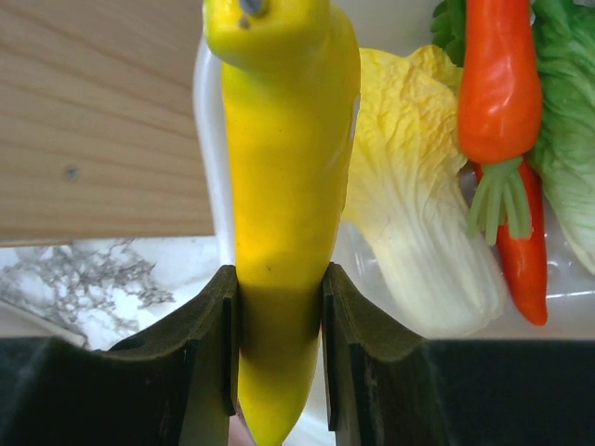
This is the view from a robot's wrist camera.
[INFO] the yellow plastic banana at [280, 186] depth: 0.097 m
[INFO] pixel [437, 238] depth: 0.231 m
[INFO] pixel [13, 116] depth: 0.177 m
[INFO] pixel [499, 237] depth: 0.239 m
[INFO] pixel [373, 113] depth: 0.229 m
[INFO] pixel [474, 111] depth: 0.204 m
